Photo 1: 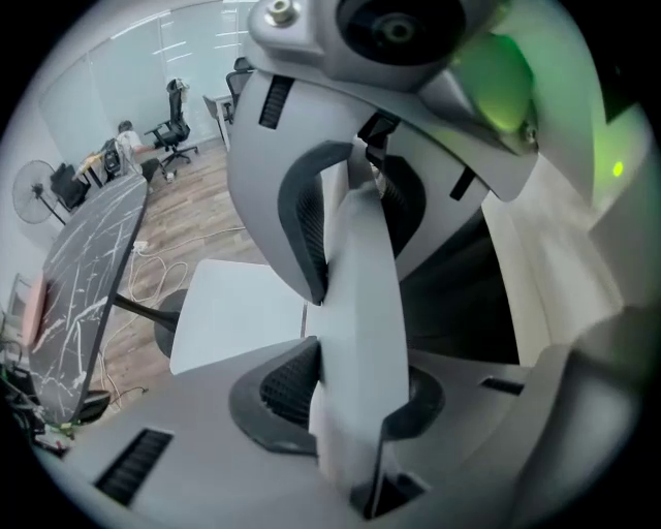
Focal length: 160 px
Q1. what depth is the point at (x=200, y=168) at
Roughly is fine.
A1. 137 cm

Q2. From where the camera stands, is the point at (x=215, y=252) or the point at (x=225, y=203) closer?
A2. the point at (x=215, y=252)

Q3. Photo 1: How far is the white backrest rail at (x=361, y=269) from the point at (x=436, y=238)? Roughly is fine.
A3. 5 cm

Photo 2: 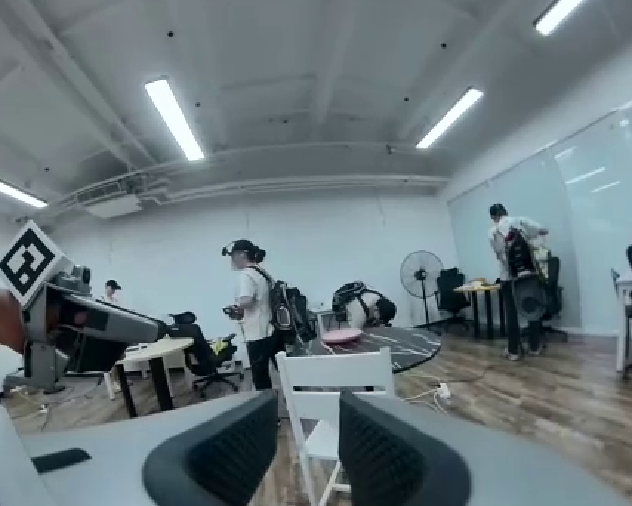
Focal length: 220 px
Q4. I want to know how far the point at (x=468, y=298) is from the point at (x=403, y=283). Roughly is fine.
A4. 122 cm

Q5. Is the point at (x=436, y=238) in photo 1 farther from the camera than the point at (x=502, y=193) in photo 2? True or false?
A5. false

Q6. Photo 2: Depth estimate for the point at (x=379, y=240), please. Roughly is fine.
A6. 394 cm

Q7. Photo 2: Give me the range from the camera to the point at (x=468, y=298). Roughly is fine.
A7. 336 cm

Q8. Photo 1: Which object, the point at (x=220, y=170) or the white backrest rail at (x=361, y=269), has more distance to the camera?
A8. the point at (x=220, y=170)

